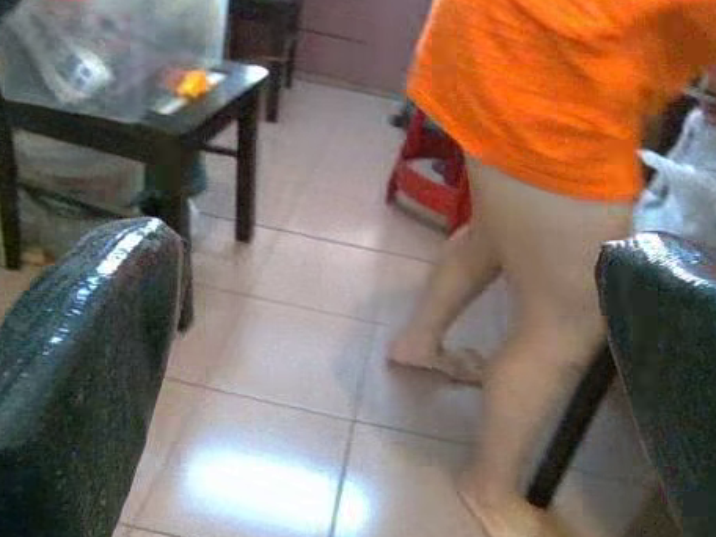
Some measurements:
- the point at <570, 87> depth estimate: 61 cm
- the point at <481, 99> depth estimate: 66 cm
- the point at <21, 197> depth estimate: 119 cm
